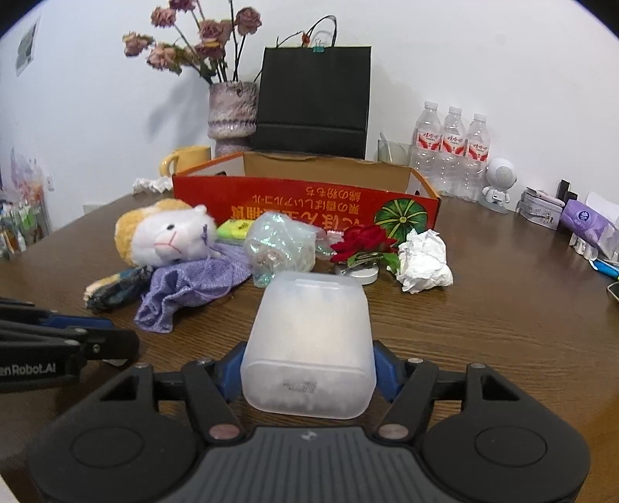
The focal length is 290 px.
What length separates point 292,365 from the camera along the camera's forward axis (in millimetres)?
111

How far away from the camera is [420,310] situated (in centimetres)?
23.1

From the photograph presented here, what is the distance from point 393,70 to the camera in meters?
0.551

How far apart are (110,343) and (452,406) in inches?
7.91

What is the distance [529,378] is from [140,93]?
1.174 m

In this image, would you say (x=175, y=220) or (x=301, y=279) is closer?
(x=301, y=279)

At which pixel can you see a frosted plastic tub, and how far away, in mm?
[310,348], 119 mm

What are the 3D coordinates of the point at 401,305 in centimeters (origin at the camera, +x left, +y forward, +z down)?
(-7.7, 23.7, 2.2)

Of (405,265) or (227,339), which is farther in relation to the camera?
(405,265)

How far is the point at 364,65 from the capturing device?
0.474 m

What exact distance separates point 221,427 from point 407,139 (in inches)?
29.25

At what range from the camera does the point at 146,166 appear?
846 mm

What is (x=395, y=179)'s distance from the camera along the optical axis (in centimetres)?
48.6

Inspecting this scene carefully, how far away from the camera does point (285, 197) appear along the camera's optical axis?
0.313 m

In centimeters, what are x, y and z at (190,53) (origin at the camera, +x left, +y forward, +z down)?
(29.4, 50.1, -55.4)

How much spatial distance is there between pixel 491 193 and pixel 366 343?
0.677m

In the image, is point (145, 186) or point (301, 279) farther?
point (145, 186)

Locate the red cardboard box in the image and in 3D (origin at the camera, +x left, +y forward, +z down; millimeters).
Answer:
[306,201], at (5, 311, -85)

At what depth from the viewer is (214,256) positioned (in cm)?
24.4
